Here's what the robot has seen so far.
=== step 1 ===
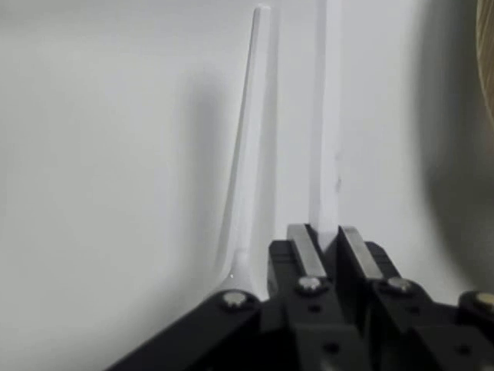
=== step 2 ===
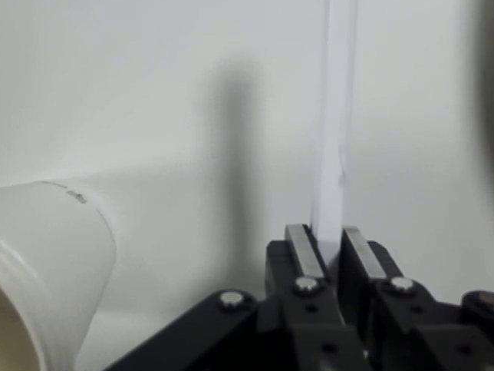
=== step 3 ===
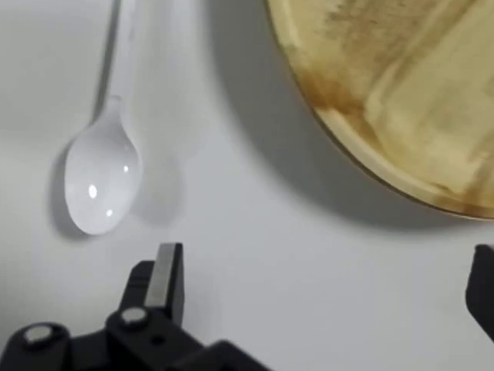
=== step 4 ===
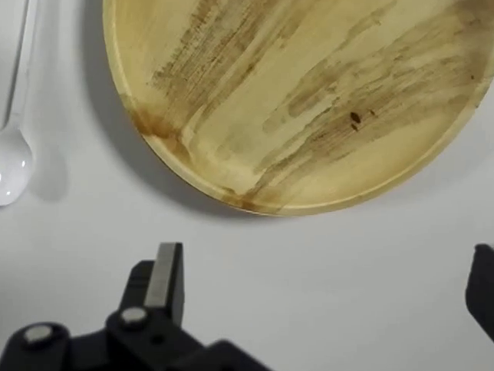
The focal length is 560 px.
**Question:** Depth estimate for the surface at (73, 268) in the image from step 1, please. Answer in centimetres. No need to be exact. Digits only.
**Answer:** 23

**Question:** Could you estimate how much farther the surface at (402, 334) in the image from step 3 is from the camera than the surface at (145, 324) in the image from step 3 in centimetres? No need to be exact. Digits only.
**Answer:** 24

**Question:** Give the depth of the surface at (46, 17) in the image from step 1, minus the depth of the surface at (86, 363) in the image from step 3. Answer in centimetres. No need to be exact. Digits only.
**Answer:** 10

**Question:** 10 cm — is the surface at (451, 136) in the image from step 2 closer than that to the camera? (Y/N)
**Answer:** N

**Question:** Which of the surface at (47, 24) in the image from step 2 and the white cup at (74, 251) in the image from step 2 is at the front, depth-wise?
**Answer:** white cup at (74, 251) in the image from step 2

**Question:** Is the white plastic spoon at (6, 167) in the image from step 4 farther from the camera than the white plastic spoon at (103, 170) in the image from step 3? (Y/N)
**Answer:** Y

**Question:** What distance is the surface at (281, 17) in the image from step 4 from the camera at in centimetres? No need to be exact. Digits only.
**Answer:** 37

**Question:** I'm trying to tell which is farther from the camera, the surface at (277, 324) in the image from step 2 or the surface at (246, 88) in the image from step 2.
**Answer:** surface at (246, 88) in the image from step 2

